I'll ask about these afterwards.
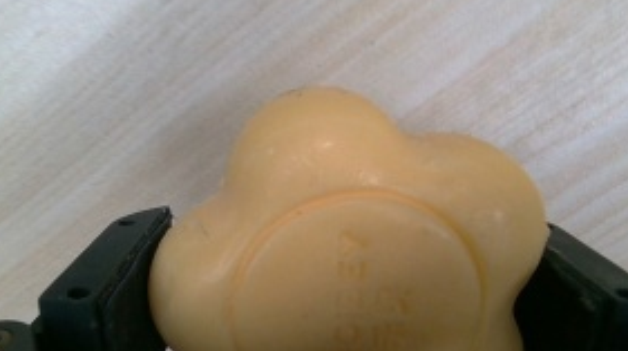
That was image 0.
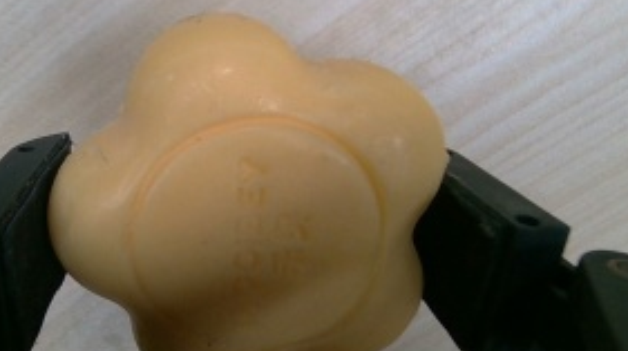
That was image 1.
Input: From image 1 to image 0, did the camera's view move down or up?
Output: Up.
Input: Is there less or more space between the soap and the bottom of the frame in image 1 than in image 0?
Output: More.
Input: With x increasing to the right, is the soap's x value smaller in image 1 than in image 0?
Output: Yes.
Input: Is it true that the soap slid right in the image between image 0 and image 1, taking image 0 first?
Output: No.
